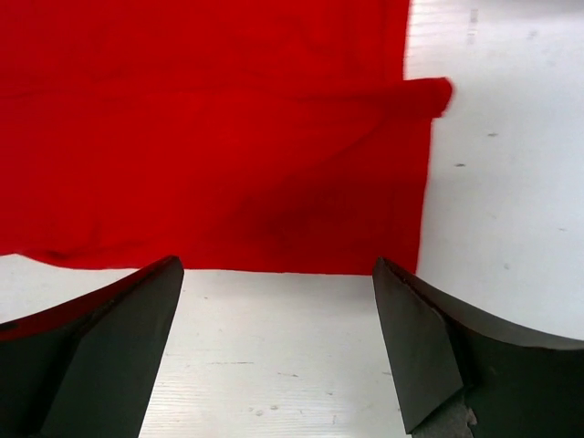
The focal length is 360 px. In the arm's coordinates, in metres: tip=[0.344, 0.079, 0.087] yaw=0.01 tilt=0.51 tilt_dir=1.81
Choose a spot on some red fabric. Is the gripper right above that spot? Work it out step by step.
Red fabric: pixel (225, 134)
Going straight down, the gripper lands at: (298, 204)
Gap right in the picture ≈ -0.043 m
Gap up in the picture ≈ 0.041 m
Picture right, in the arm's axes = (cos(yaw), sin(yaw)) = (cos(0.01), sin(0.01)) = (1.000, 0.010)
Picture up, in the arm's axes = (-sin(yaw), cos(yaw)) = (-0.010, 1.000)
Move = gap right * picture right + gap up * picture up = -0.043 * (1.000, 0.010) + 0.041 * (-0.010, 1.000) = (-0.043, 0.041) m
New position = tip + move = (0.344, 0.079) + (-0.043, 0.041) = (0.301, 0.120) m
Length of the move = sqrt((-0.043)^2 + 0.041^2) = 0.059 m
Lined up (within 0.02 m)? 0.059 >= 0.02, so no
